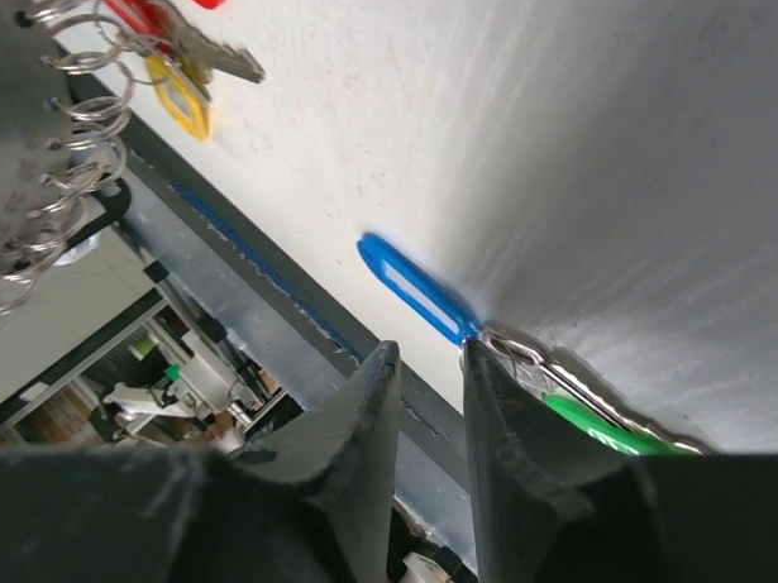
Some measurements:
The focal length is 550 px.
Query: Which way must you shift to be aligned with the yellow tag at (184, 101): left or right?
[1] left
[2] right
Result: [1]
Query: What advance is still needed to bring the fingertips level with the yellow tag at (184, 101)?
[1] 29 millimeters
[2] 64 millimeters
[3] 94 millimeters
[4] 43 millimeters
Result: [3]
